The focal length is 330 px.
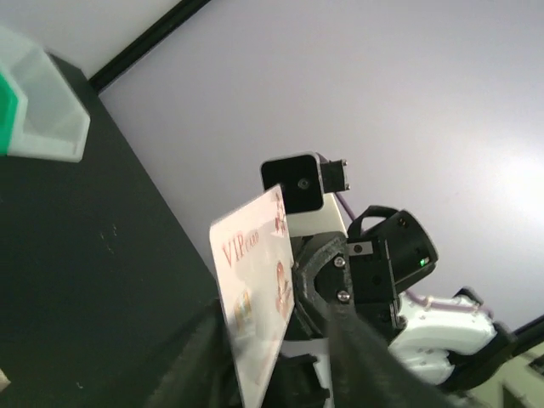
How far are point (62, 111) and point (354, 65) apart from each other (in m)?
0.575

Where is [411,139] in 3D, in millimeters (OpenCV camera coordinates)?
(300, -144, 714)

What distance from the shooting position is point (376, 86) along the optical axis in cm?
72.5

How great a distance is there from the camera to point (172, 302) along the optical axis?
534 mm

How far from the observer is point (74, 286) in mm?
384

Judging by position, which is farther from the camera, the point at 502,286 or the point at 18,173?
the point at 502,286

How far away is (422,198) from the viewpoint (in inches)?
28.05

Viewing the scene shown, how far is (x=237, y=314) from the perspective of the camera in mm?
87

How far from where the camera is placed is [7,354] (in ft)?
0.926

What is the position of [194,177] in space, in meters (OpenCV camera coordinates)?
(-0.188, -0.070, 0.795)

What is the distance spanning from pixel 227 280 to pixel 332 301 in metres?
0.136

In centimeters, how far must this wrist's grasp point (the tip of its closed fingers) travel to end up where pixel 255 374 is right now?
1.5

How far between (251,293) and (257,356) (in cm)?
1.8

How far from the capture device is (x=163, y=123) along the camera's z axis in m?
0.809

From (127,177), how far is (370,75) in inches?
21.88

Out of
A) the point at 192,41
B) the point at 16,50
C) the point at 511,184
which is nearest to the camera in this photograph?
the point at 16,50

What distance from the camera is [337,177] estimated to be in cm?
24.1

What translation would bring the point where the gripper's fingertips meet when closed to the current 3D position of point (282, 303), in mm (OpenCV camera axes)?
(3, 6, 36)

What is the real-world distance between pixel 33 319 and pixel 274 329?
1.038 ft

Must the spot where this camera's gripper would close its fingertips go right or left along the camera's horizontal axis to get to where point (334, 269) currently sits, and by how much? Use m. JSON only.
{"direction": "right", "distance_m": 0.038}

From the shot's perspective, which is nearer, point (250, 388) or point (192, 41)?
point (250, 388)

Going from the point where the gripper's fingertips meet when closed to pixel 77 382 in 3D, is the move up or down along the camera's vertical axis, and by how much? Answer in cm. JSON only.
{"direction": "down", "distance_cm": 13.8}

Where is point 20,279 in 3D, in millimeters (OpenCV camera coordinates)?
(-256, 74, 333)

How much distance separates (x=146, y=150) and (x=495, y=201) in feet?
2.618

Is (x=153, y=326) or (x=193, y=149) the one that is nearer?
(x=153, y=326)

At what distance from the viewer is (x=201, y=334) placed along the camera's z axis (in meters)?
0.080

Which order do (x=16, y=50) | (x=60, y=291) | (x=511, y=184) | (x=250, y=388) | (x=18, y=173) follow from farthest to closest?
(x=511, y=184) > (x=16, y=50) > (x=18, y=173) > (x=60, y=291) > (x=250, y=388)
